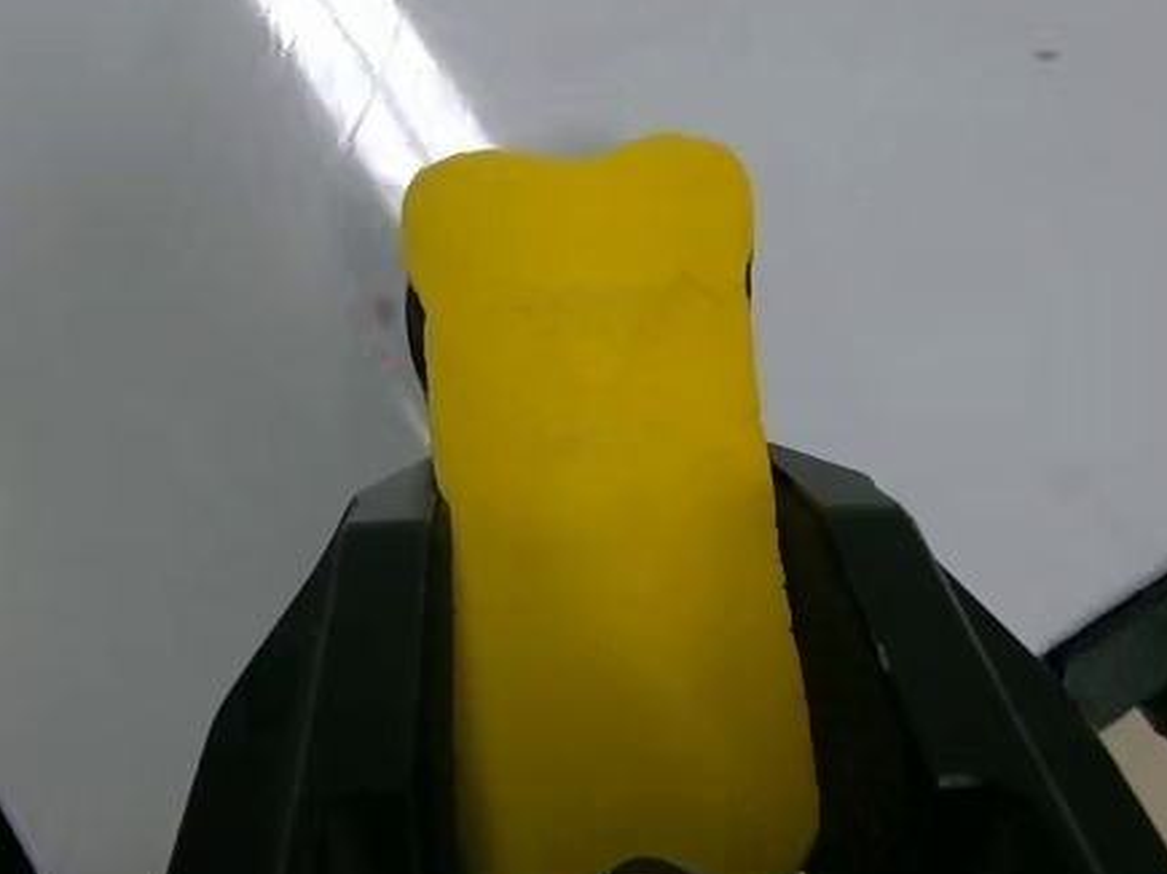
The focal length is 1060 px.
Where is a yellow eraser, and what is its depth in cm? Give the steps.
Pixel: (591, 373)
Edges: (574, 155), (643, 863)
Apparent size = √((643 - 574)² + (863 - 155)²) = 711 px
Actual size ≈ 5.8 cm
Distance = focal length × actual size / apparent size = 1060 × 5.8 / 711 = 8.6 cm
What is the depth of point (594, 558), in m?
0.081
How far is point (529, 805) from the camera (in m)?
0.074
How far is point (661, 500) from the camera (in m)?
0.082
